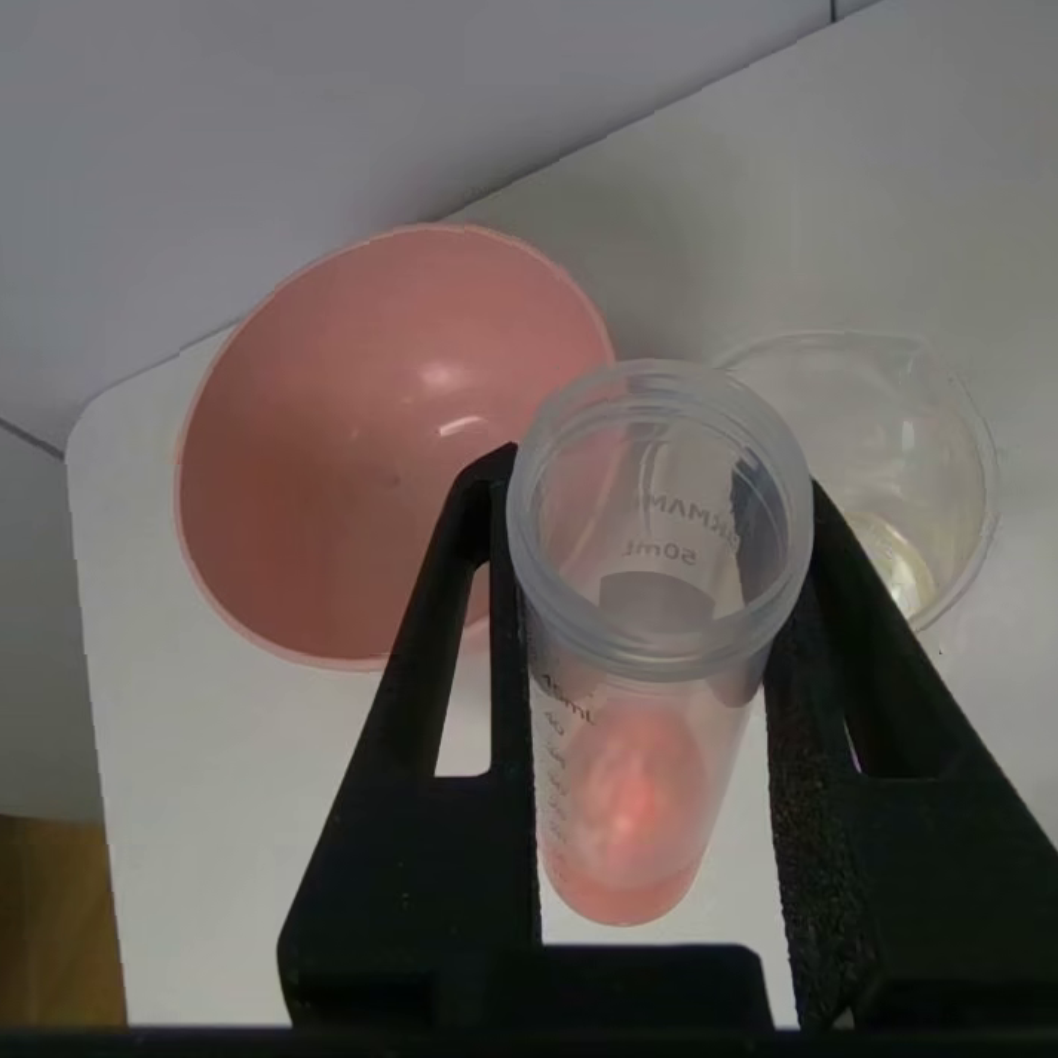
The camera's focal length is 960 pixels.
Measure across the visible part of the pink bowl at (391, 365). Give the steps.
Physical size ≈ 15.1 cm
Opposite edges: (221, 611), (505, 236)
Size in pixels = √((505 − 221)² + (611 − 236)²) = 470 px
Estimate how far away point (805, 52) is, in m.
0.392
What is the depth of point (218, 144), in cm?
35.4
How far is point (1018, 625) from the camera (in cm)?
29.6
